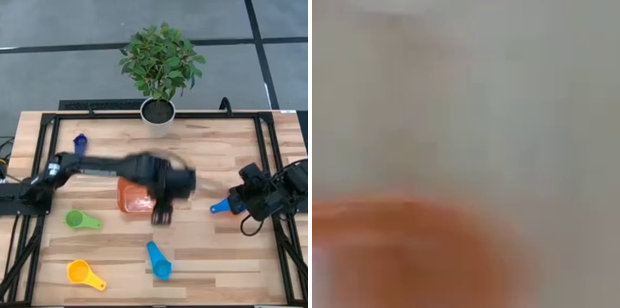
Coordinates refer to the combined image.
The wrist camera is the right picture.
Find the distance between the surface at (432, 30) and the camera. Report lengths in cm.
Depth: 27.3 cm.
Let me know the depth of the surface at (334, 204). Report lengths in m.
0.265 m from the camera.
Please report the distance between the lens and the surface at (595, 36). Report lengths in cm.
The surface at (595, 36) sits about 27.6 cm away.
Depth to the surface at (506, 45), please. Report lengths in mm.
Close to 274 mm.
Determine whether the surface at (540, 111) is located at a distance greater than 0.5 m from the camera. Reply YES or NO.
NO
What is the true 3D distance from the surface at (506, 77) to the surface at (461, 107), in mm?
I'd say 21 mm.
